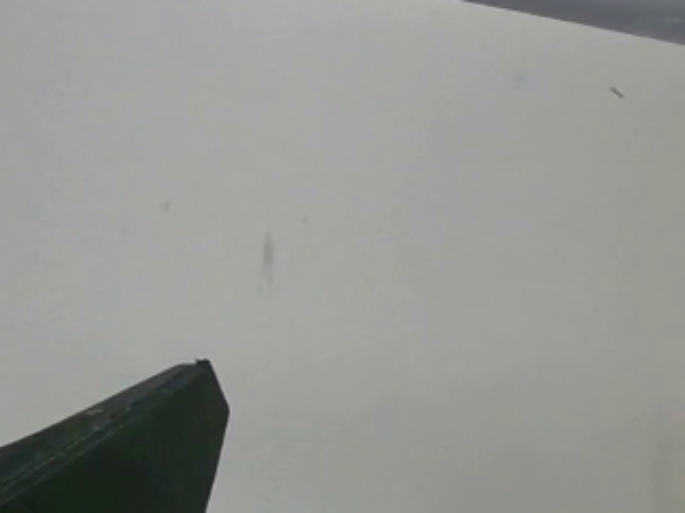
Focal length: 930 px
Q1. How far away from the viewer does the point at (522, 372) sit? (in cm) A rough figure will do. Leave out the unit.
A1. 62

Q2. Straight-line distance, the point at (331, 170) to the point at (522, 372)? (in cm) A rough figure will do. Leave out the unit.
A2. 20

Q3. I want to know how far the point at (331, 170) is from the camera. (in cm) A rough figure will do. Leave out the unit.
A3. 69

